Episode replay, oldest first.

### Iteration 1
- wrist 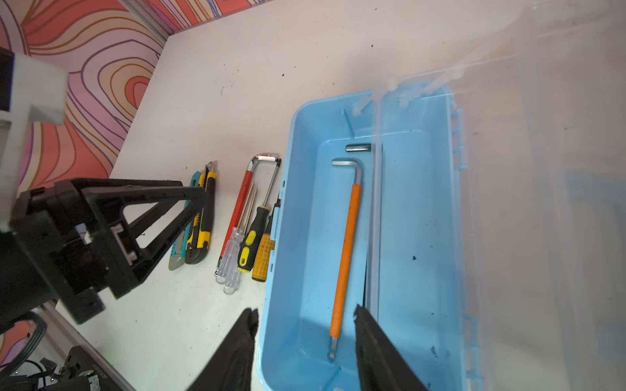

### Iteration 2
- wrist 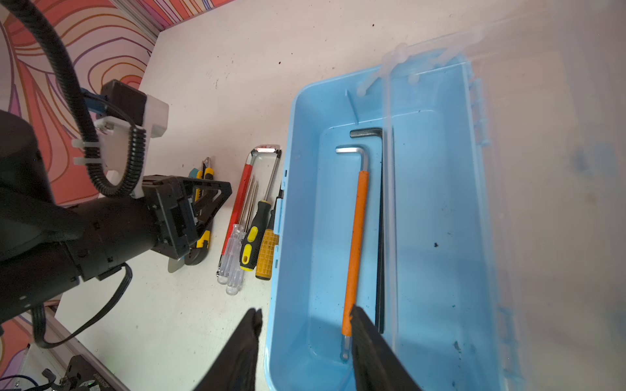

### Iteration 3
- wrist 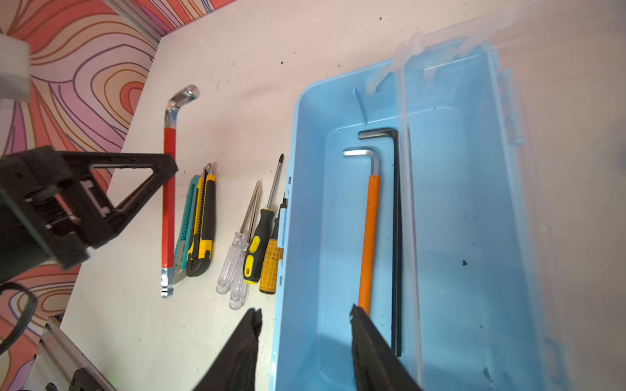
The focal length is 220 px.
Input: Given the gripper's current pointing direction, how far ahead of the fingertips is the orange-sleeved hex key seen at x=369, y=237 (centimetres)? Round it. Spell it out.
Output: eleven centimetres
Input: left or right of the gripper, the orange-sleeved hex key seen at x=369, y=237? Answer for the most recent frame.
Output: right
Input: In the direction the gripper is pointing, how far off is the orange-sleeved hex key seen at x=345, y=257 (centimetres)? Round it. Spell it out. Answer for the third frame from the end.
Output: thirteen centimetres
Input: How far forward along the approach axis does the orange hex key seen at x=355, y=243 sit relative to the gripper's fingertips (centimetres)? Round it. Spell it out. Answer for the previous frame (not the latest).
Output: twelve centimetres
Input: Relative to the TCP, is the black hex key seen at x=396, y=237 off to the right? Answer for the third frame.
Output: yes
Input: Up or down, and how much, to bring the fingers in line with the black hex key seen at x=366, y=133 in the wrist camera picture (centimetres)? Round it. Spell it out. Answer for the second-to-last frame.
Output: three centimetres up
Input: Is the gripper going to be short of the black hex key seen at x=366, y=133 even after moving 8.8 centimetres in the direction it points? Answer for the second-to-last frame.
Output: yes
